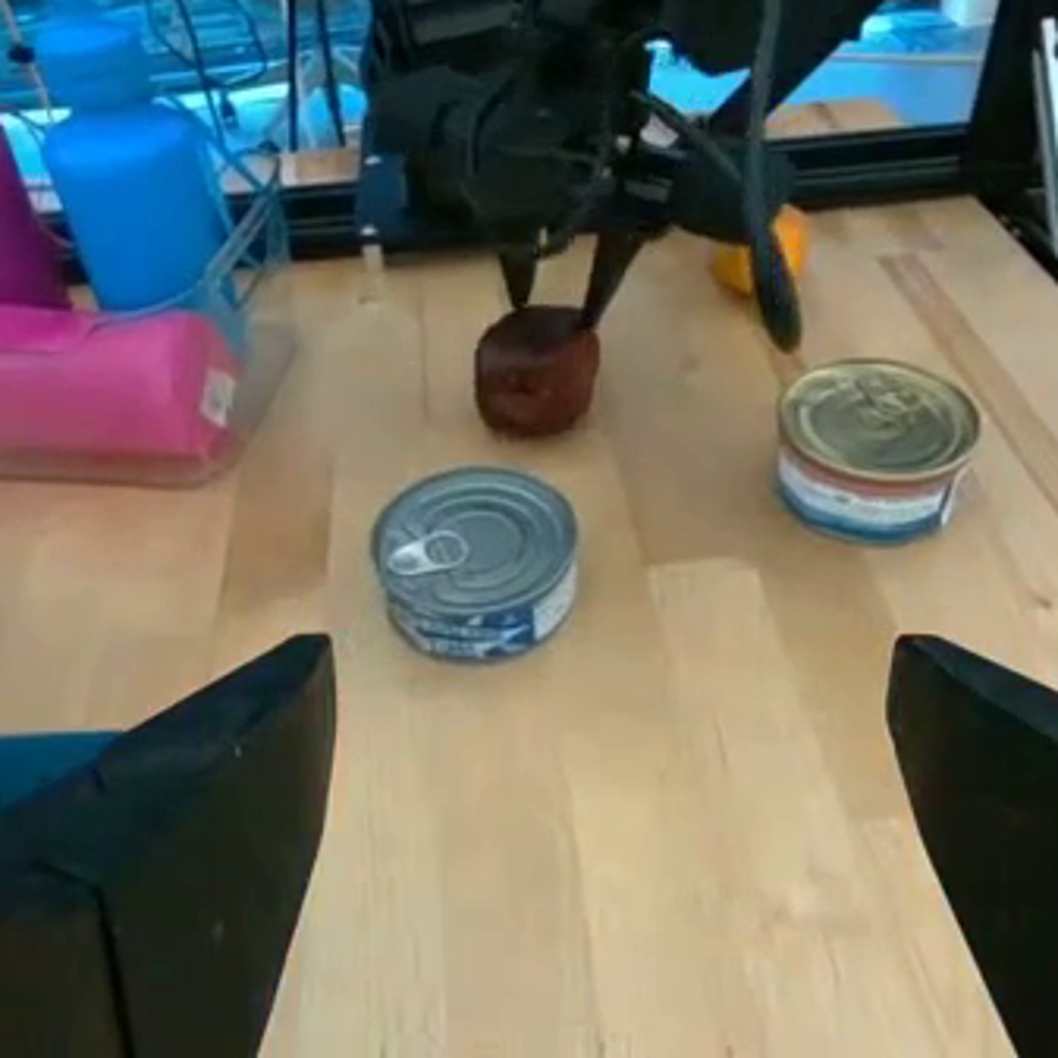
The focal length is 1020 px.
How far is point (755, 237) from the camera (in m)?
0.405
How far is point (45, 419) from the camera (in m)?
0.493
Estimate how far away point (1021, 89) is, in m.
0.652
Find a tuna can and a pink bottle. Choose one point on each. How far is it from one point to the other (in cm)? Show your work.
Tuna can: pixel (880, 425), depth ≈ 44.6 cm
Pink bottle: pixel (20, 378), depth ≈ 48.1 cm
Offset across the image ≈ 39.7 cm
Depth offset = 48.1 - 44.6 = 3.5 cm
Total distance = √(offset across the image² + depth offset²) = √(39.7² + 3.5²) = 39.9 cm
